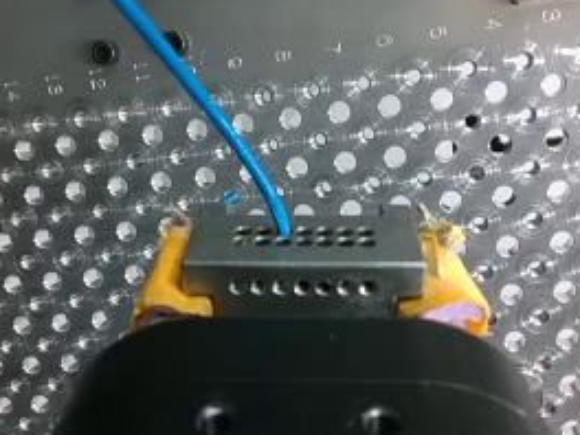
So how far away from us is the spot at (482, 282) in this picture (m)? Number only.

0.270

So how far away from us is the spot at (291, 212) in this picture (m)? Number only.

0.277

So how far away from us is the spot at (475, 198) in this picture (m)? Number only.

0.261

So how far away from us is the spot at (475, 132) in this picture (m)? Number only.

0.255

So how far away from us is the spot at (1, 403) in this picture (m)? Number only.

0.328

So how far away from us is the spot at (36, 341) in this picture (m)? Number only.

0.316

